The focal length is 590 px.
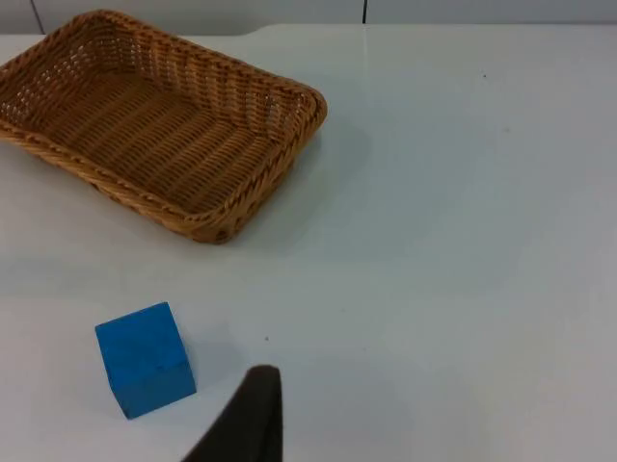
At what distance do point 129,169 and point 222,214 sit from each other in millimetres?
146

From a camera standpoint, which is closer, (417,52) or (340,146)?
(340,146)

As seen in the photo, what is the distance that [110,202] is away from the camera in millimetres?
534

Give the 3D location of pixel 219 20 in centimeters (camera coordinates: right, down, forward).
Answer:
(-10.8, -28.1, 73.0)

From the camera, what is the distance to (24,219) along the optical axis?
520 mm

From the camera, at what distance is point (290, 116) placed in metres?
0.55

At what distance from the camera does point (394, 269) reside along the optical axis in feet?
1.60

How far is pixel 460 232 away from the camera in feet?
1.69

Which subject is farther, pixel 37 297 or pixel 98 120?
pixel 98 120

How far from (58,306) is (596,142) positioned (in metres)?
0.52

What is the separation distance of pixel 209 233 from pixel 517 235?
264mm

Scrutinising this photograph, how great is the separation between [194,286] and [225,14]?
0.40m

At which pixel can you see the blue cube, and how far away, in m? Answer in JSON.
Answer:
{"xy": [146, 359], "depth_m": 0.381}

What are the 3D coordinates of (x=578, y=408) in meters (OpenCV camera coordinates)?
(0.189, 0.112, 0.414)

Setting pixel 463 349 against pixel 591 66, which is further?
pixel 591 66

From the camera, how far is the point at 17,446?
0.40 metres

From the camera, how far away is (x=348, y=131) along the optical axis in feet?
1.96

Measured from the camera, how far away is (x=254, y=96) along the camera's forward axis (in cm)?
56.1
